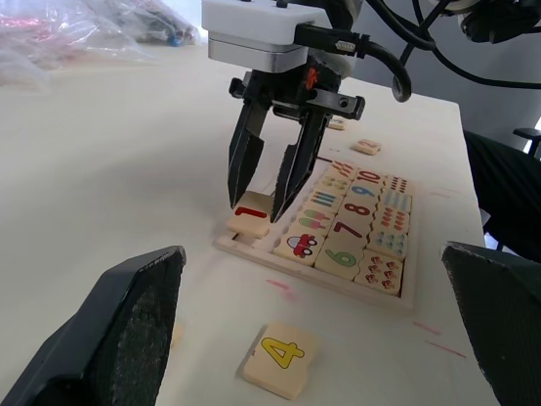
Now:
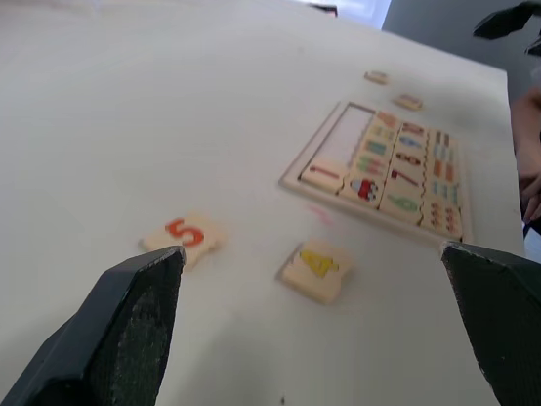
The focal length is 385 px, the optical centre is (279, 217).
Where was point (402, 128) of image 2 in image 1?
[357, 176]
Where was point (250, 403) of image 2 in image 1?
out of view
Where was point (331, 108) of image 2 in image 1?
hidden
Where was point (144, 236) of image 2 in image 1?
hidden
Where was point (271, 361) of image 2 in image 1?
out of view
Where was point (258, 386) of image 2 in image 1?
out of view
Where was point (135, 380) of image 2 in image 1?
on the gripper
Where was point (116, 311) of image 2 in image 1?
on the gripper
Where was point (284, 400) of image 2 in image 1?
out of view
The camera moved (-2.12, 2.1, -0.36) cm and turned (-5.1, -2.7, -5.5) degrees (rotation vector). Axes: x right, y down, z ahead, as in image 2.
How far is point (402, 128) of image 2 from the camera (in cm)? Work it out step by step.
Match in image 1: (357, 176)
Lens distortion: small
With the camera's turn undone = (357, 176) rotated by (5.1, 2.7, 5.5) degrees = (383, 149)
Shift in y = 149 - 128 = 21 px
Pixels from centre = 149 - 217 = -68 px
Depth = (focal length * move down - pixels from centre * move ahead) / shift = (385 * 2.1 - (-68) * (-0.36)) / 21 = (808.5 - 24.48) / 21 = 784.02 / 21 = 37.3 cm
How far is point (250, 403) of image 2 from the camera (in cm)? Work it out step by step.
Match in image 1: out of view, so can't triangulate
Depth by eye ~ 13.6 cm
